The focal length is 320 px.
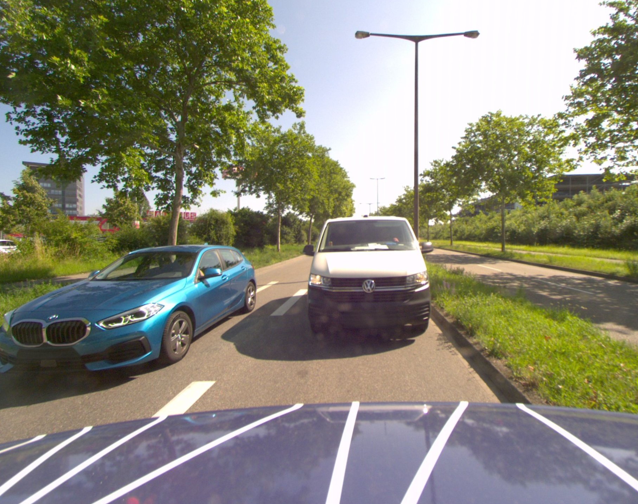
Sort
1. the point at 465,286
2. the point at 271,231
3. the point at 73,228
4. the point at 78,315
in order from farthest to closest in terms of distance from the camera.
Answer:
1. the point at 271,231
2. the point at 73,228
3. the point at 465,286
4. the point at 78,315

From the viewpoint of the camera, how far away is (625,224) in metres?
23.8

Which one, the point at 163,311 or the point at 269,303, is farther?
the point at 269,303

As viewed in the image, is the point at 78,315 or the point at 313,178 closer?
the point at 78,315

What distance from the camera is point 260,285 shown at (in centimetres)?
1194

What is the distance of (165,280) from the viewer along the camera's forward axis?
6116 mm

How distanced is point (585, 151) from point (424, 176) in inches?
1042

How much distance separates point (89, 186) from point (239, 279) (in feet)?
30.7

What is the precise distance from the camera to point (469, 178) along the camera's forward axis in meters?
24.3

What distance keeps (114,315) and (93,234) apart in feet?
55.5

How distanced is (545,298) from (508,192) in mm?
15752

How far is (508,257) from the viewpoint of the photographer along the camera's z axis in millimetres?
19876

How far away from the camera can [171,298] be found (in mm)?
4457

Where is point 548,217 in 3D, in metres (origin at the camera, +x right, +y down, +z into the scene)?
(27.25, -4.04, 34.87)

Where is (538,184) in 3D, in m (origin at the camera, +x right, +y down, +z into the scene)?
(16.61, -5.07, 22.24)

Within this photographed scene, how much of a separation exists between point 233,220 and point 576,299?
31875mm

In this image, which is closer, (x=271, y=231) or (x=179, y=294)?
(x=179, y=294)

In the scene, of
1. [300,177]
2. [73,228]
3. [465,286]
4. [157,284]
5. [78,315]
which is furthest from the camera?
[300,177]

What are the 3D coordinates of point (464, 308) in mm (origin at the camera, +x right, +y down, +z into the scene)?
(2822, 1078, 5899)

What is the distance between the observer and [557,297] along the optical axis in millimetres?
8223

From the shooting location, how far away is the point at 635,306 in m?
6.98

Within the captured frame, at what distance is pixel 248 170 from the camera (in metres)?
23.8

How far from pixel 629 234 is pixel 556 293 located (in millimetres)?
23528
